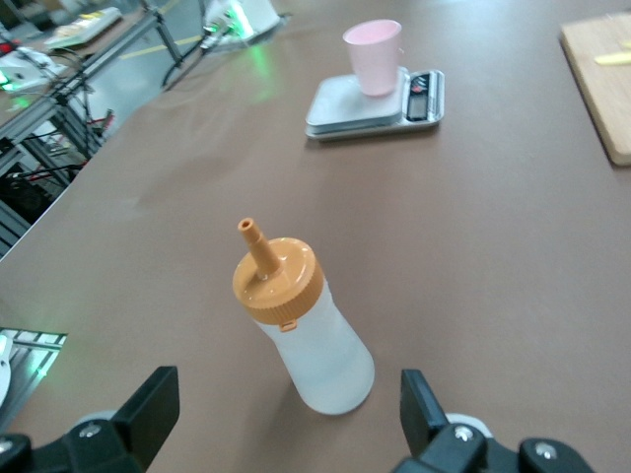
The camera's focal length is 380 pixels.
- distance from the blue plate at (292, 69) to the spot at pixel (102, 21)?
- There isn't a blue plate in this view.
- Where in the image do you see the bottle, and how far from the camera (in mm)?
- (301, 320), 225 millimetres
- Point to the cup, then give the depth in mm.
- (376, 56), 515 millimetres
